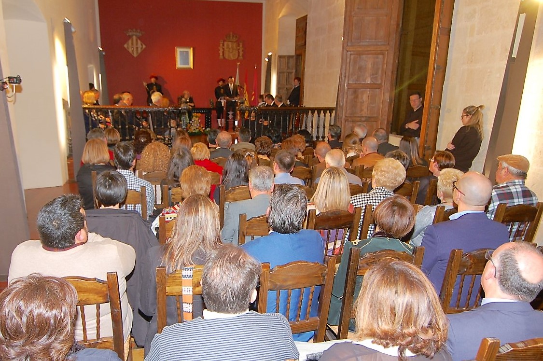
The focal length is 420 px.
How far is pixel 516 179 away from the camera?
358 cm

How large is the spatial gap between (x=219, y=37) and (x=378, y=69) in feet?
24.3

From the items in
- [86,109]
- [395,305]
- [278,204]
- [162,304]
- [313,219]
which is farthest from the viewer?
[86,109]

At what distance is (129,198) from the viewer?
10.6 feet

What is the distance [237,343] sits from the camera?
1.38 meters

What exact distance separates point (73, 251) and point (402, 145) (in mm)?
4055

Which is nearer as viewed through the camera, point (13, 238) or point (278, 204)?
point (278, 204)

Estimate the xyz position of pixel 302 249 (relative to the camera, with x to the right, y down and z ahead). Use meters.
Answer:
(0.17, 0.37, 2.28)

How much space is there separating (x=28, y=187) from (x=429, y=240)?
20.6 feet

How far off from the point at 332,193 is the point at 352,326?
958mm

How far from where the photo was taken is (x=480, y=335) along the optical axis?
163 centimetres

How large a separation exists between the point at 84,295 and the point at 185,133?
382 centimetres

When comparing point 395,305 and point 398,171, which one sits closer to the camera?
point 395,305

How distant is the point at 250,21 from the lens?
13.8 metres

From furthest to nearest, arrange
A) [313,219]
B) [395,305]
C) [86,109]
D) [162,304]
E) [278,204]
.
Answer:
[86,109] > [313,219] > [278,204] > [162,304] > [395,305]

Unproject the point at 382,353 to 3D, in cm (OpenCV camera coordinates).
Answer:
(35, 54, 131)

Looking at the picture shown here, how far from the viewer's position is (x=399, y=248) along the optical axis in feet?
7.54

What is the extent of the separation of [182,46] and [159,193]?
1063 cm

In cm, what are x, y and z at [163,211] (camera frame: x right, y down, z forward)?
(-84, 24, 324)

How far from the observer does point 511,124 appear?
15.8 feet

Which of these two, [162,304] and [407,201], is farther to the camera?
[407,201]

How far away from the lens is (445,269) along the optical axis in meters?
2.46

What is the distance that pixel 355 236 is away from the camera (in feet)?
9.47
